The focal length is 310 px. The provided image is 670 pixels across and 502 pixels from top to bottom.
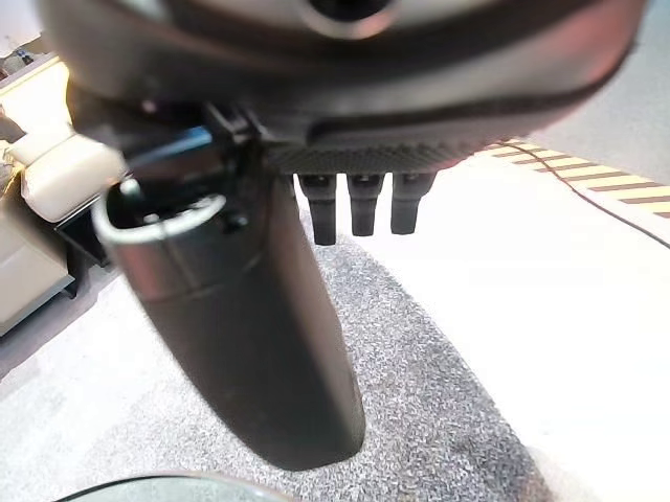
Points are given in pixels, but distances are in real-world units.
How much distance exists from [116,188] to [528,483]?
17.39 inches

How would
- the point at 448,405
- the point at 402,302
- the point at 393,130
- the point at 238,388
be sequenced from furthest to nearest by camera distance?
the point at 402,302 → the point at 448,405 → the point at 238,388 → the point at 393,130

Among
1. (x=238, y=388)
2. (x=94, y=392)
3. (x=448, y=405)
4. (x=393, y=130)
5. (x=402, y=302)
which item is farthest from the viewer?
(x=94, y=392)

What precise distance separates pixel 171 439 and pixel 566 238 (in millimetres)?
730

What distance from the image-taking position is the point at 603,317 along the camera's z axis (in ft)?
1.35

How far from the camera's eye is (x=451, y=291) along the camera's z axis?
20.42 inches

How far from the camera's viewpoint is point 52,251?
92.5cm

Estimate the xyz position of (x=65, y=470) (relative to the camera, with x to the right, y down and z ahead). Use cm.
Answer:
(-48.8, 37.9, 57.3)

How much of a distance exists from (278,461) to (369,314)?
45.9cm

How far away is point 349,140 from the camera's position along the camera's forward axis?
0.195ft

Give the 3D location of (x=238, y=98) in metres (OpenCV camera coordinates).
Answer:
(-0.016, -0.027, 0.053)

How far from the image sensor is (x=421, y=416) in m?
0.41

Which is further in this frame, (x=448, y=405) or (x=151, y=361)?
(x=151, y=361)

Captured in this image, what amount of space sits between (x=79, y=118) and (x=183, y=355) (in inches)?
2.06

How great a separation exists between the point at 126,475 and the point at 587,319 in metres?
0.74

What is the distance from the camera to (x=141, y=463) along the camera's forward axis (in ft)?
1.73

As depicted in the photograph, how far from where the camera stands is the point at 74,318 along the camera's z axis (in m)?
0.89

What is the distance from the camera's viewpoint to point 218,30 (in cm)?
4.4

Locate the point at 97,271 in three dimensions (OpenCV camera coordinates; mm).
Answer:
(-761, 31, 1030)

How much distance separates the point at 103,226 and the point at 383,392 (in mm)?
447

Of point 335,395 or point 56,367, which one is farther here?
point 56,367

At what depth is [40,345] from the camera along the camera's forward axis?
0.86m

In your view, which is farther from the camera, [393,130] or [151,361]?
[151,361]
